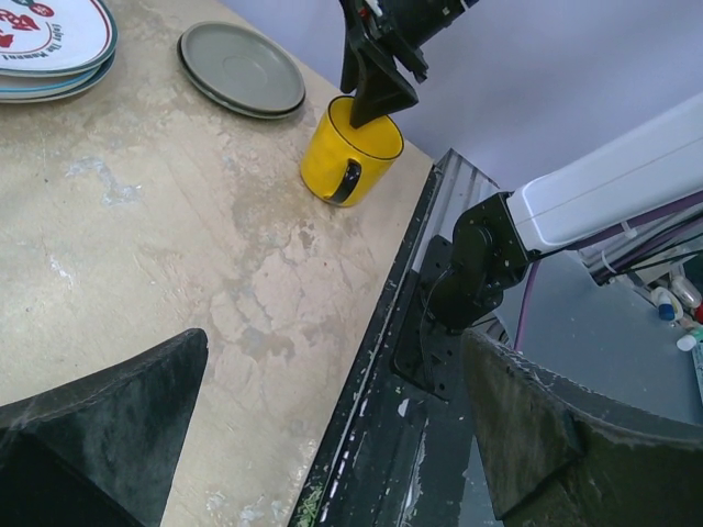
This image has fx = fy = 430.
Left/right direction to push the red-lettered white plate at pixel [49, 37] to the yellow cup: right.
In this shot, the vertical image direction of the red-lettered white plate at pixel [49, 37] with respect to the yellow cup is up.
